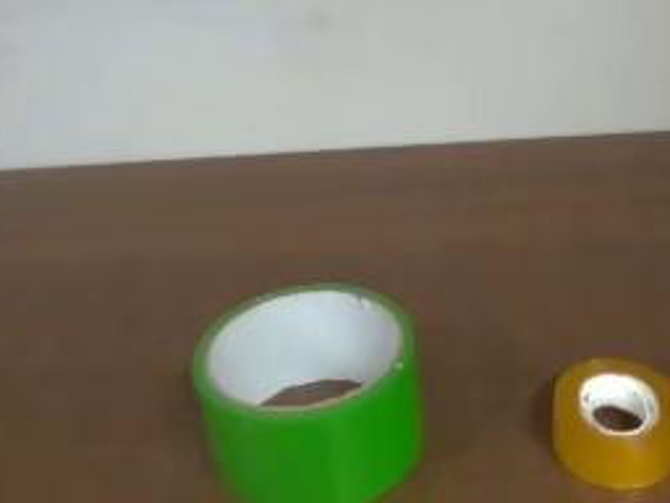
the point at (498, 237) or the point at (406, 362) nearer to camera
Answer in a sentence.
The point at (406, 362) sits closer.
Measure how far the point at (524, 98) and the point at (427, 310) are from each other. (in cm) A rough figure will do. Answer in a sentence.
They're about 23 centimeters apart.
What's the camera's distance to the point at (524, 98)? (in cm) A rough figure will do. Tell me briefly.
About 60 centimeters.
distance from camera to the point at (121, 90)? (in cm) A rough figure will do. Tell me briefly.
Depth: 63 centimeters.
The point at (263, 412) and the point at (427, 310): which of them is farther from the lens? Tell me briefly.
the point at (427, 310)
